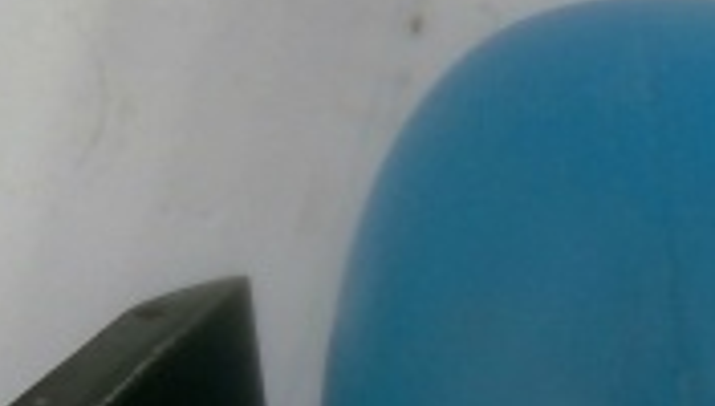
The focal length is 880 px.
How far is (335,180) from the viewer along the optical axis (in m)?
0.220

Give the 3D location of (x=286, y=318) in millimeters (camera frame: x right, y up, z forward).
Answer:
(-17, -30, 230)

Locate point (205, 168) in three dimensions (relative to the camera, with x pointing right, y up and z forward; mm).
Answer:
(-35, 8, 228)

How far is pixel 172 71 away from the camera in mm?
225

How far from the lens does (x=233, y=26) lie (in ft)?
0.721

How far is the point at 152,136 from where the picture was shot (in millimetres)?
229

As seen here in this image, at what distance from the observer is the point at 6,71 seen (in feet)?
0.773

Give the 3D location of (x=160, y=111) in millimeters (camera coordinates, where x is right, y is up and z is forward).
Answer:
(-45, 21, 228)

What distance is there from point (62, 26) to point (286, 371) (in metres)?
0.097

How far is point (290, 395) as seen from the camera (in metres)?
0.233

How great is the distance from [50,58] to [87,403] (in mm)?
168

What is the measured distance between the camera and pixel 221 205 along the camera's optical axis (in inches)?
9.00

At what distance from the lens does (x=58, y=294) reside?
24.3cm

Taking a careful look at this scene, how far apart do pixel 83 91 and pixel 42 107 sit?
0.037 ft

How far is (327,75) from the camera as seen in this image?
0.216m

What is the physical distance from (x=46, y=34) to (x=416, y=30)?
88 mm

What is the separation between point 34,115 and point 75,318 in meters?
0.051

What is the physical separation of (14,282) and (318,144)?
0.088 m
